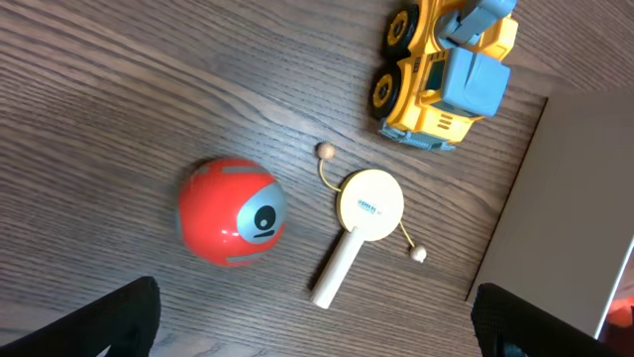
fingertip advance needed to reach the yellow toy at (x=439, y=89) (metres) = 0.11
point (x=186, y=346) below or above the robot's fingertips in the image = below
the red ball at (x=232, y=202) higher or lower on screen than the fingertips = higher
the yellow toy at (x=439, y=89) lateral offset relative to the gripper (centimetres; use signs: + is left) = -7
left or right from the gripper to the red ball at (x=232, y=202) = left
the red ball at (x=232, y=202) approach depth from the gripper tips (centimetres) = 6
